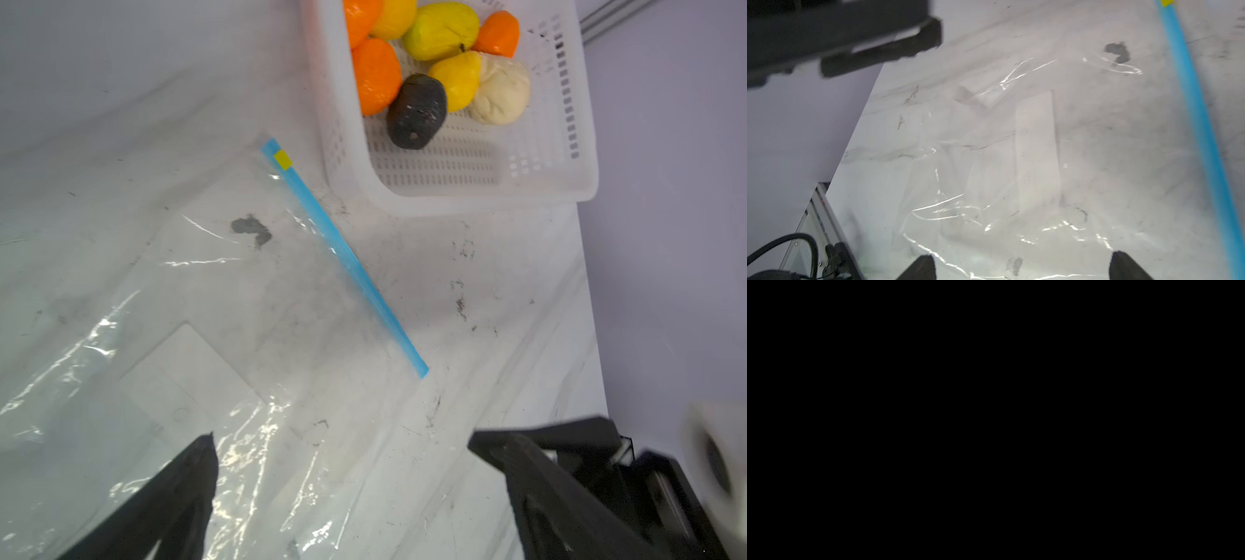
Robot, how far are your fingertips from the bag seen at (998,169) in millimetres? Roughly is fine. Use a full sentence. The distance separating the bag seen at (998,169) from the fingertips is 196 millimetres.
